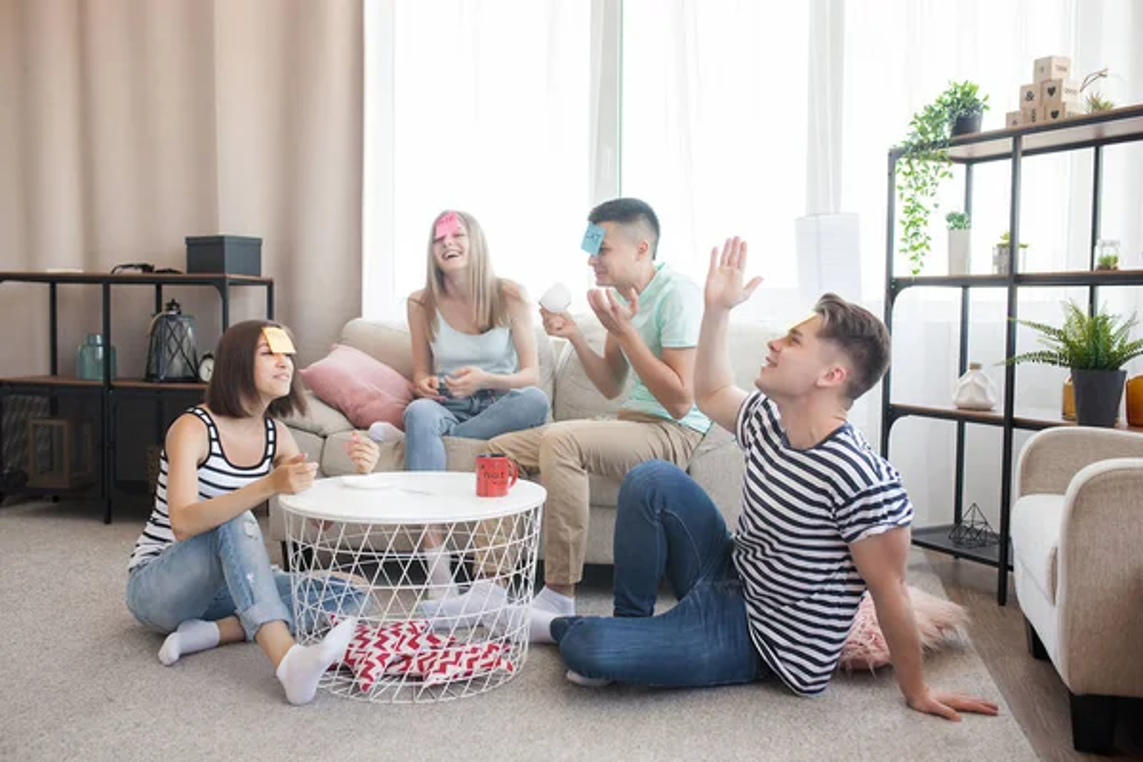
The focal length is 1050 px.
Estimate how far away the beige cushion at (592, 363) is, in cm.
338.3
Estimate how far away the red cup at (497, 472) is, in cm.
215.6
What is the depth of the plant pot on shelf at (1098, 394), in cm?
267.0
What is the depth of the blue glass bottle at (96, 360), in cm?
406.2
